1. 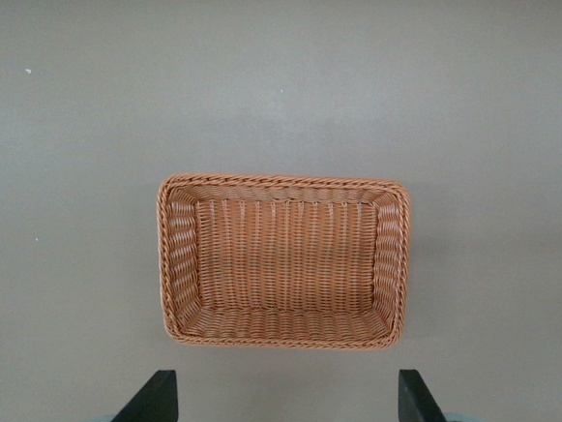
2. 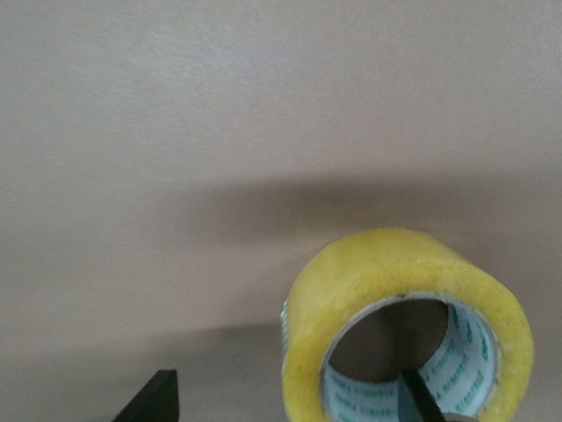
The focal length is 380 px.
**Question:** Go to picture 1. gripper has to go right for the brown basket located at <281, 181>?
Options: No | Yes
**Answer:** No

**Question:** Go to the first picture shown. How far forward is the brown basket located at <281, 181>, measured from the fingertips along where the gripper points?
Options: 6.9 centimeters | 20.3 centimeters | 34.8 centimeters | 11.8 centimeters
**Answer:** 34.8 centimeters

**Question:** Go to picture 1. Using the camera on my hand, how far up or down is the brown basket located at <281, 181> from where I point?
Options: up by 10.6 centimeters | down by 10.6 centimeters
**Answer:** up by 10.6 centimeters

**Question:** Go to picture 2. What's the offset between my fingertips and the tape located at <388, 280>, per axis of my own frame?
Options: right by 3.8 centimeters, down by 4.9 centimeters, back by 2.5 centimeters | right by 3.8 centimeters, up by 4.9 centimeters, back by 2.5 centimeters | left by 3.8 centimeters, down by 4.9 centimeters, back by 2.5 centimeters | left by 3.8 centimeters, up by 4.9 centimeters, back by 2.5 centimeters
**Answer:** right by 3.8 centimeters, up by 4.9 centimeters, back by 2.5 centimeters

